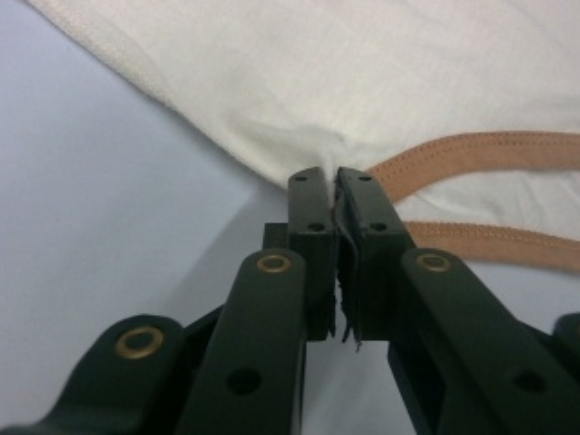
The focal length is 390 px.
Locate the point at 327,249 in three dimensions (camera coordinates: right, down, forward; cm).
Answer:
(0.8, 0.7, 8.2)

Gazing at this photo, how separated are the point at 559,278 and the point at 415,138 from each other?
0.083m

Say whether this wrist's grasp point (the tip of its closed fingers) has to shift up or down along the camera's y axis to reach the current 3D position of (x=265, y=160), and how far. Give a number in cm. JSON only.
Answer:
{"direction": "up", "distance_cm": 2.0}

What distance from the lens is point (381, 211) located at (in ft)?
0.288

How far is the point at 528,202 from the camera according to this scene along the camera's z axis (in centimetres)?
15.6

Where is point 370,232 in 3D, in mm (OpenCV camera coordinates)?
(16, 3, 79)

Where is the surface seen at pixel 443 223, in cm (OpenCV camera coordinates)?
(5.7, 0.2, 14.6)

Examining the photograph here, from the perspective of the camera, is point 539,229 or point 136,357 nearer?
point 136,357

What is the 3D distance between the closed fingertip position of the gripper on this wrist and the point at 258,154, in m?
0.034

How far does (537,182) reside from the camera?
6.28 inches

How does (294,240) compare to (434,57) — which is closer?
(294,240)

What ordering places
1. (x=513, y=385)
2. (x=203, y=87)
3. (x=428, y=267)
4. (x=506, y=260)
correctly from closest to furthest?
(x=513, y=385) < (x=428, y=267) < (x=203, y=87) < (x=506, y=260)

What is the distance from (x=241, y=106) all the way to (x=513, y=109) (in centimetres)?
11.8

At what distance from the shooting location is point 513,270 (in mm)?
151

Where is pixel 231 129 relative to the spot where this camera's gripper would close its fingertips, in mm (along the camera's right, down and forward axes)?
(-31, -30, 13)

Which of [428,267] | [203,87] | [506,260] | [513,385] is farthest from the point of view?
[506,260]

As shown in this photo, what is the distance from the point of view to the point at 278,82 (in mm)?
135

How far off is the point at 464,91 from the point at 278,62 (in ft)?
0.261

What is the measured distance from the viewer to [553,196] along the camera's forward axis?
16.0 cm

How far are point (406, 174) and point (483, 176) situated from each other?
35 mm

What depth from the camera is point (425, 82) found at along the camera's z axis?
155mm

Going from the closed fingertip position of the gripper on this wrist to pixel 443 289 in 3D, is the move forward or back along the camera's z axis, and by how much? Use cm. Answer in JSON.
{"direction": "back", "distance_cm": 4.6}

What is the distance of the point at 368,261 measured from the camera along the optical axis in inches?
3.11

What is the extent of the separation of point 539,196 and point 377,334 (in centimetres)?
11.8

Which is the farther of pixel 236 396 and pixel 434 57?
pixel 434 57

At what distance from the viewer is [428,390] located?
2.63 inches
